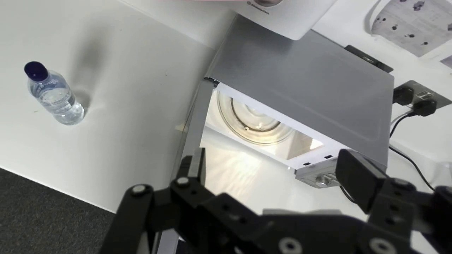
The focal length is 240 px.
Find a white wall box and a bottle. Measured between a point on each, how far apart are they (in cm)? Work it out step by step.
White wall box: at (296, 18), depth ≈ 48.7 cm
Bottle: at (58, 96), depth ≈ 48.7 cm
Difference in the image plane ≈ 50.5 cm
Depth difference = 48.7 - 48.7 = 0.0 cm
Straight-line distance = √(difference in the image plane² + depth difference²) = √(50.5² + 0.0²) = 50.5 cm
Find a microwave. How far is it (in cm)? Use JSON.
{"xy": [303, 88], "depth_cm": 54.3}
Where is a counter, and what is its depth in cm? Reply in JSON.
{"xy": [134, 140], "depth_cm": 64.1}
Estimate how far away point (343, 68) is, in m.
0.603
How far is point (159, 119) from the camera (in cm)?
67.8
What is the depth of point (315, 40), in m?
0.614
